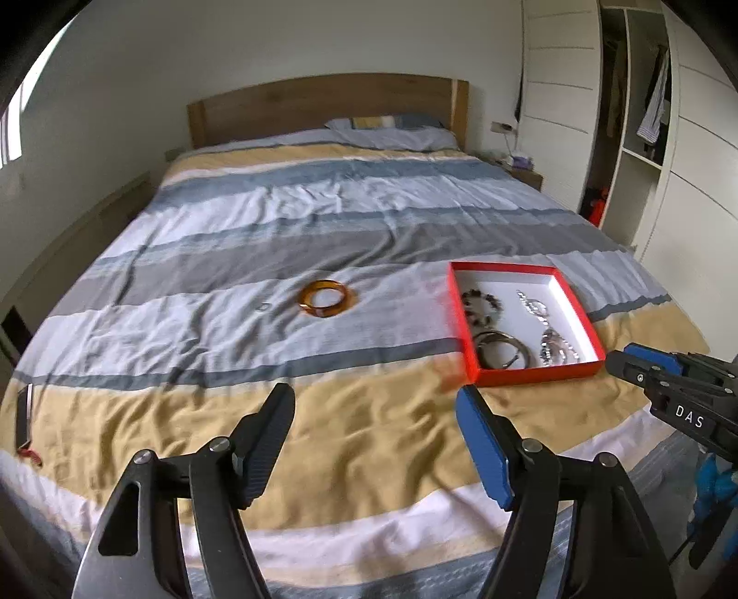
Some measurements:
(1) Which of the two, the point at (255, 307) or the point at (157, 367), is further from the camera?
Solution: point at (255, 307)
(2) Identify the one closer to the camera: the point at (324, 109) or the point at (425, 236).
Solution: point at (425, 236)
(3) Let me know the depth of the point at (545, 286). (Unit: m) Round it. Just the number.
Solution: 0.45
(4) Could you figure out which of the point at (466, 527) and the point at (288, 288) is farther away?
Solution: point at (288, 288)
(5) What is the direct line distance between the point at (288, 288) and the point at (466, 527)? (Unit: m) Round it. Just the number.
Solution: 0.40
